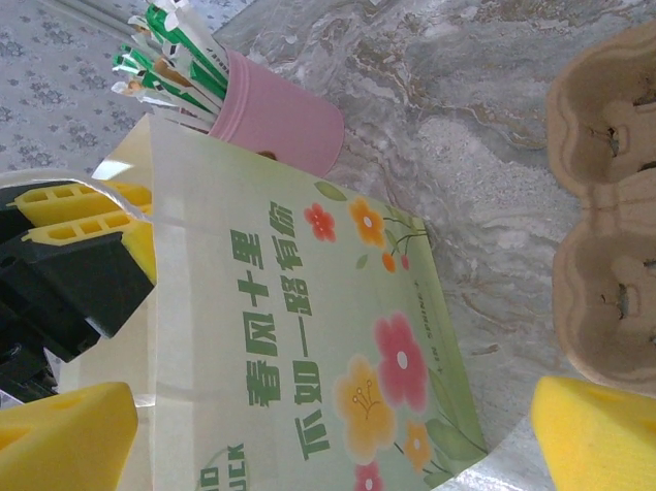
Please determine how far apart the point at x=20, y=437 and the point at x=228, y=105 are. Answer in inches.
14 inches
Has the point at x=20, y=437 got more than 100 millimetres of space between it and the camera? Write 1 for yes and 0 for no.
0
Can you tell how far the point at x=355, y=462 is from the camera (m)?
0.21 metres
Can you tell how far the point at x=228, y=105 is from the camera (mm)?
377 millimetres
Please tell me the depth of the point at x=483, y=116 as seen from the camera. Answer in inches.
14 inches
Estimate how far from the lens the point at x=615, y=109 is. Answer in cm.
27 centimetres
